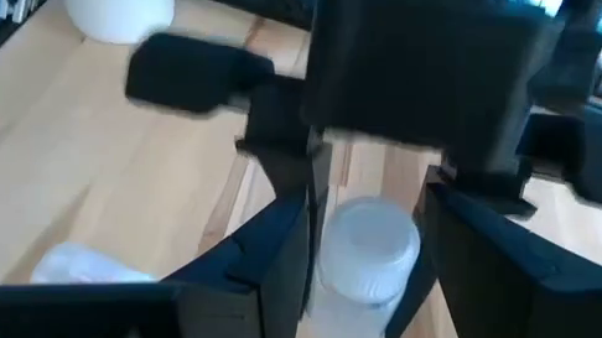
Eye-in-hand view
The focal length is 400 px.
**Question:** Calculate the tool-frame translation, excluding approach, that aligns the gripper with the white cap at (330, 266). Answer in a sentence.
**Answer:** It's 12 mm left and 30 mm down in the gripper's frame.

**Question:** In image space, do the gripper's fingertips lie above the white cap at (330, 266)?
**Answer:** Yes.

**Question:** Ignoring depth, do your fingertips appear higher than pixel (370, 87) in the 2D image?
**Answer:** No.

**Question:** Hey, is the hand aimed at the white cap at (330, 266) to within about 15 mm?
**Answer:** no

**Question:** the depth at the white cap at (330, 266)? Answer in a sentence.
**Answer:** From the viewpoint of this photo, the white cap at (330, 266) is 129 mm away.

